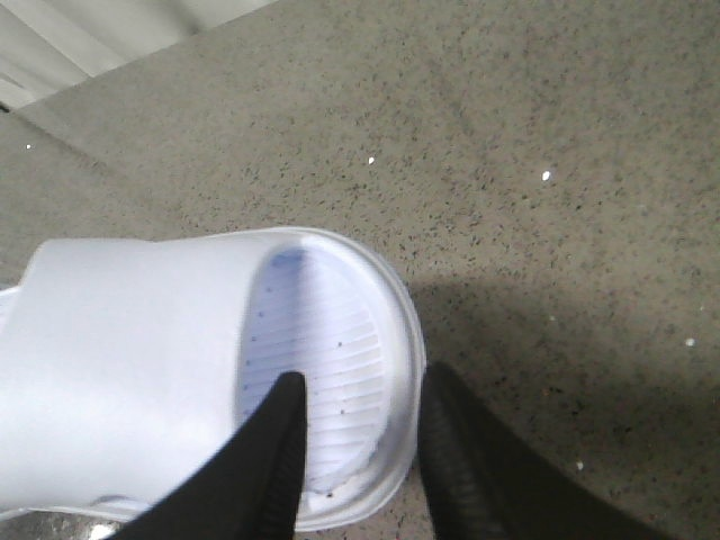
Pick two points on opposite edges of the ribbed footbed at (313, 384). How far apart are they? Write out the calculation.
True size ≈ 7.3 cm
Endpoints: (313, 251), (313, 491)
Apparent size = 491 - 251 = 240 px
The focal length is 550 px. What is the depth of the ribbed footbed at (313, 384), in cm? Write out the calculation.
Depth = focal length · true size / apparent size = 550 · 7.3 / 240 = 16.7 cm
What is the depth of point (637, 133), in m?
0.301
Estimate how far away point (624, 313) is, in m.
0.262
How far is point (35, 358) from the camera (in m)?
0.171
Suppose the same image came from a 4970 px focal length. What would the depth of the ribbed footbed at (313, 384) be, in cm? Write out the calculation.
Depth = focal length · true size / apparent size = 4970 · 7.3 / 240 = 151.2 cm
